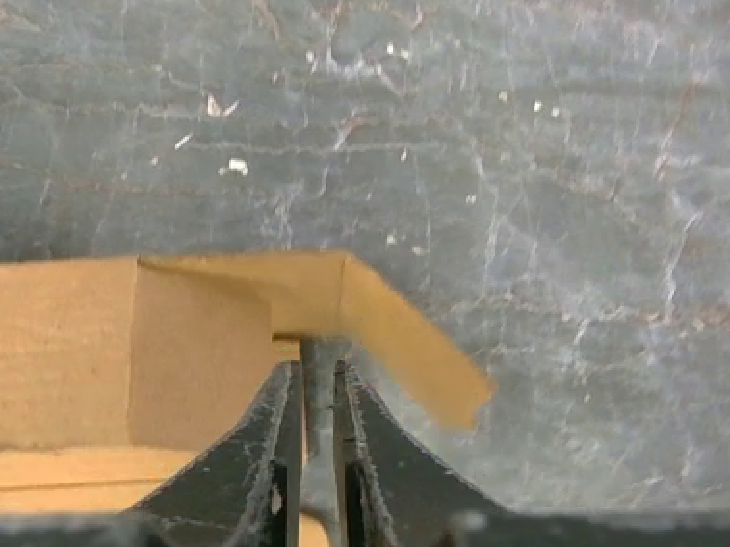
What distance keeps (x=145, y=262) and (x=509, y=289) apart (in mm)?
146

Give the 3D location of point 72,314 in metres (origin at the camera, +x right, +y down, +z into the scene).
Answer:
(-0.072, 0.010, 0.182)

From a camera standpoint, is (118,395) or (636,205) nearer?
(118,395)

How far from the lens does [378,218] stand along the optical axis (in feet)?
0.937

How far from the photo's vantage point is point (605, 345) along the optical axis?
0.285 m

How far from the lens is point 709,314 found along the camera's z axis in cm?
28.9

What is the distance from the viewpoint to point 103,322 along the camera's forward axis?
182 millimetres

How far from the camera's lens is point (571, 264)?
0.288m

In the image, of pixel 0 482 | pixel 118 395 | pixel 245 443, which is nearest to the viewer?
pixel 245 443

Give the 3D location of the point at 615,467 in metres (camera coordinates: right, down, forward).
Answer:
(0.092, 0.071, 0.279)

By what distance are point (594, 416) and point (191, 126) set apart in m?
0.186

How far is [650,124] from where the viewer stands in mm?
297

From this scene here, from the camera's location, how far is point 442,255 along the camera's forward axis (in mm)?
285

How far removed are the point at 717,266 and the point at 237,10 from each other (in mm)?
209

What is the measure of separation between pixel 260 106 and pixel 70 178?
77mm

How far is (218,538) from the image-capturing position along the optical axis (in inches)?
2.70

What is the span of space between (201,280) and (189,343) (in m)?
0.018

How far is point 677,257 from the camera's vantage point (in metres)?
0.291

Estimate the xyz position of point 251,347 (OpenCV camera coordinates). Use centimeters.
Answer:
(-3.1, 2.0, 20.5)

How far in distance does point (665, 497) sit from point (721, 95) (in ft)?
0.512

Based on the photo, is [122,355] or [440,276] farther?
[440,276]

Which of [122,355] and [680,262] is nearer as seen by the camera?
[122,355]

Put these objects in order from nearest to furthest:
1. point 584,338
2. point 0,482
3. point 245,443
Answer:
1. point 245,443
2. point 0,482
3. point 584,338
